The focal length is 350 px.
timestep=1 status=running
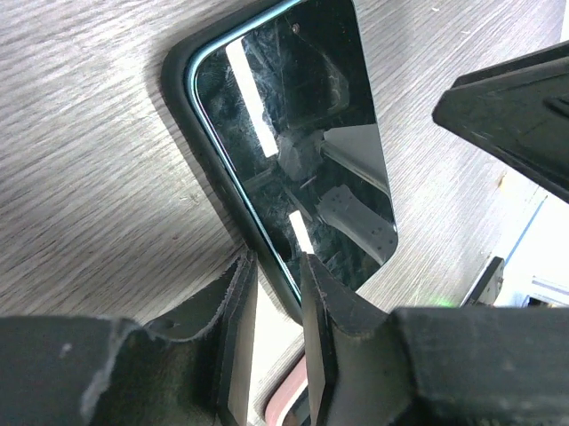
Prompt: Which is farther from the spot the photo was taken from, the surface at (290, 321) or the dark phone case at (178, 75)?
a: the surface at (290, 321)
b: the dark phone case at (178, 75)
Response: a: the surface at (290, 321)

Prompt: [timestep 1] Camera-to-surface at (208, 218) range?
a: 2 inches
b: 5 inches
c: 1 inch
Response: b: 5 inches

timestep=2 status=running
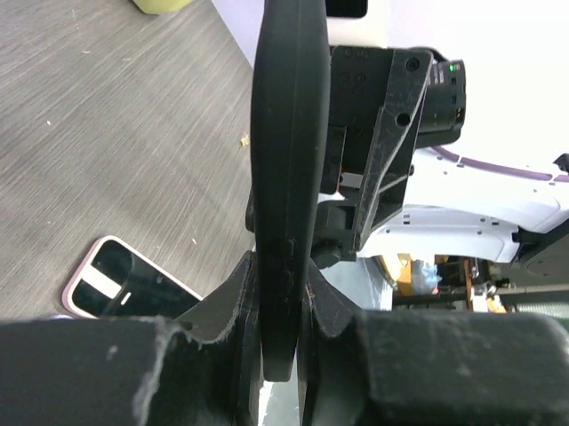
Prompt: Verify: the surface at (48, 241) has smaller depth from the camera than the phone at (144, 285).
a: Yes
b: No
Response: a: Yes

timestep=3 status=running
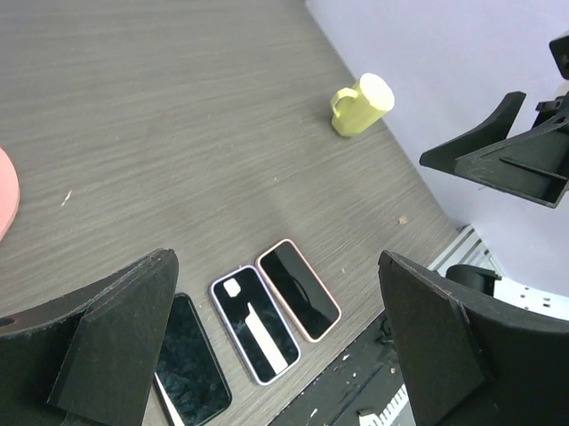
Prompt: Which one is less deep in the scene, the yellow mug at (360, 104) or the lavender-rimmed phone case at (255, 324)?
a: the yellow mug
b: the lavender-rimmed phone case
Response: b: the lavender-rimmed phone case

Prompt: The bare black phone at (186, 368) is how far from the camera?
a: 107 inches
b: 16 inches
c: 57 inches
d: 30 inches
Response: b: 16 inches

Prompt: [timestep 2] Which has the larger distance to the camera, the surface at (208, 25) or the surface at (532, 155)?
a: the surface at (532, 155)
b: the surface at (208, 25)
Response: a: the surface at (532, 155)

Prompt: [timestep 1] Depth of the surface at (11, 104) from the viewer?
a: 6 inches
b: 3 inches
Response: b: 3 inches

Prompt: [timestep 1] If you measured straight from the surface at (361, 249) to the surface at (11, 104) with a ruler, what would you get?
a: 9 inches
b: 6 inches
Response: b: 6 inches

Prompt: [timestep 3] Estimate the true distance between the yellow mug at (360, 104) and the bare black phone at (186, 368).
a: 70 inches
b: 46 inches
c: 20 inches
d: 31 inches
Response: c: 20 inches

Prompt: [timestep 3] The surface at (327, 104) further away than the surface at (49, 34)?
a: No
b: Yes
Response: b: Yes

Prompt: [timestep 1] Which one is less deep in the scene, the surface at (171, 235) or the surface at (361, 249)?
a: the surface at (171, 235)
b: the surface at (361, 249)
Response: a: the surface at (171, 235)

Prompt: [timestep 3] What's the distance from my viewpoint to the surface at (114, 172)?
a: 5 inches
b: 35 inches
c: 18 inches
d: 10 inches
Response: c: 18 inches

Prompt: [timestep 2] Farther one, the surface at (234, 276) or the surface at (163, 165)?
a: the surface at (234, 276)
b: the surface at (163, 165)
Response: b: the surface at (163, 165)

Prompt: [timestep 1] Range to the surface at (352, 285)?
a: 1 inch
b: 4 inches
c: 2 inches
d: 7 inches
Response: d: 7 inches

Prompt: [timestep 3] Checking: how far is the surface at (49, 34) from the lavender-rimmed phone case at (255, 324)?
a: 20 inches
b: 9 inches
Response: a: 20 inches

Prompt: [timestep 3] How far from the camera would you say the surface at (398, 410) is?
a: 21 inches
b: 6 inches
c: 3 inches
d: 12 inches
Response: a: 21 inches

